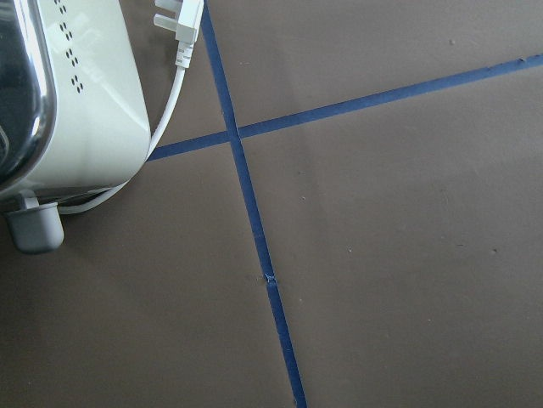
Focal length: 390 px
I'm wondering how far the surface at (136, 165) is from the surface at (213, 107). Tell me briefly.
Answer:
The distance of the surface at (213, 107) from the surface at (136, 165) is about 8.4cm.
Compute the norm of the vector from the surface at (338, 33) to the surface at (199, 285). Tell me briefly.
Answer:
The distance of the surface at (338, 33) from the surface at (199, 285) is about 25.1cm.
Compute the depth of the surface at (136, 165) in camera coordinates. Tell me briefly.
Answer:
In camera coordinates, the surface at (136, 165) has a depth of 30.9cm.
